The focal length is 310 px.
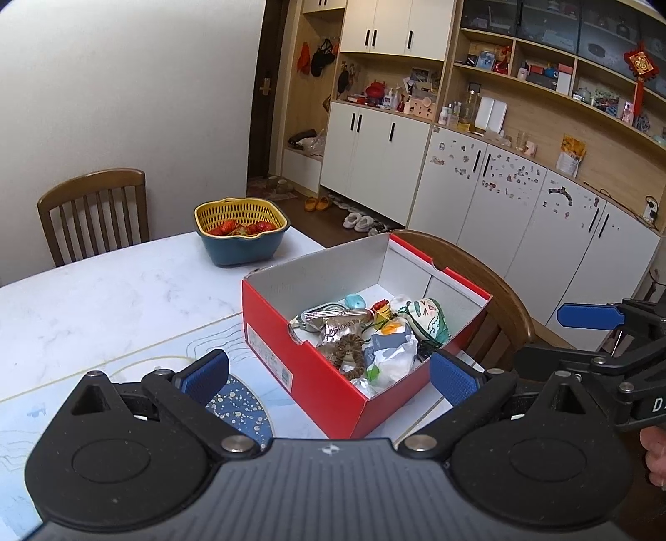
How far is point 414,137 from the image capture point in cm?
198.0

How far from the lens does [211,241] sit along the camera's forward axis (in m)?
0.504

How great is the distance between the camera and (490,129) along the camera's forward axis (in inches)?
70.52

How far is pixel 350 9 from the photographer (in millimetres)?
1918

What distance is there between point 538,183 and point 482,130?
625 mm

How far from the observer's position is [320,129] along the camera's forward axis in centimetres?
285.5

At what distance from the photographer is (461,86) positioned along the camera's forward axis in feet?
5.821

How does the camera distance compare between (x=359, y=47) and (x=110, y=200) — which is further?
(x=359, y=47)

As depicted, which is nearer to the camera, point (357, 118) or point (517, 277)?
point (517, 277)

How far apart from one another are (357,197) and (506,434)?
2564 mm

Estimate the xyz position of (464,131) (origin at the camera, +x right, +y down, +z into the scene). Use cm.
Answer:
(87.2, -97.5, 181.3)

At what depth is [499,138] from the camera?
5.597ft

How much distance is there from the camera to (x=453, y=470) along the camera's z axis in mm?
50

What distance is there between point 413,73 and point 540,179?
1379 mm

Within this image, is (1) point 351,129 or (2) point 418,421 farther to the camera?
(1) point 351,129

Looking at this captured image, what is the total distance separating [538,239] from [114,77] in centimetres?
220.3

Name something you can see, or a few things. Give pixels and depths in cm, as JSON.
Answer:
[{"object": "red shoebox", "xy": [308, 375], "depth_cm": 30.3}, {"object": "counter", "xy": [104, 300], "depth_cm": 42.6}, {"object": "yellow strainer basket", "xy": [242, 217], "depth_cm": 65.1}]

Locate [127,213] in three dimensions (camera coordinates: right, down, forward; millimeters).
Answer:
(-804, -245, 1007)
